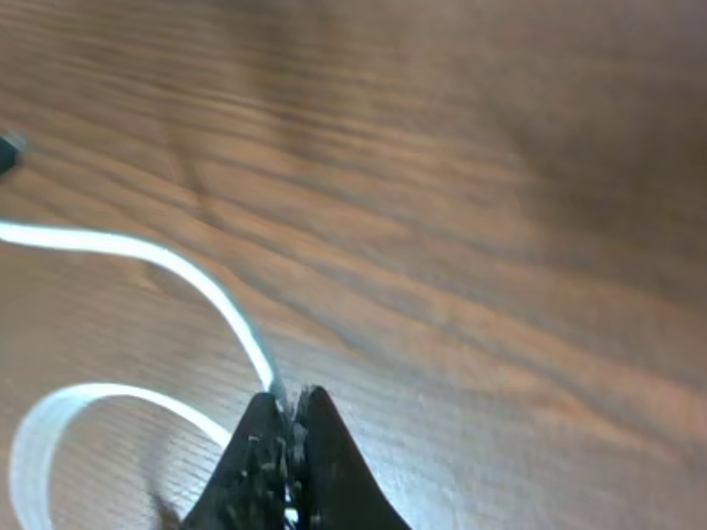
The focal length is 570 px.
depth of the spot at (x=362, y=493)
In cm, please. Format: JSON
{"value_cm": 6.5}
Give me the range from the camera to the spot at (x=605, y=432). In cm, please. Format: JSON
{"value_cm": 20.2}
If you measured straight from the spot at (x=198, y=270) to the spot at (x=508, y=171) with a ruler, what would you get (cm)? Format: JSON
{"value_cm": 13.1}
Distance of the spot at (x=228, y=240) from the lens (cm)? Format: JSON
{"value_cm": 23.9}
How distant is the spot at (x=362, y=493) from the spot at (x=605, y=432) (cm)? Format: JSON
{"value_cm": 16.2}
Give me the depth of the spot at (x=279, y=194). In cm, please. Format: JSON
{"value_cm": 23.6}
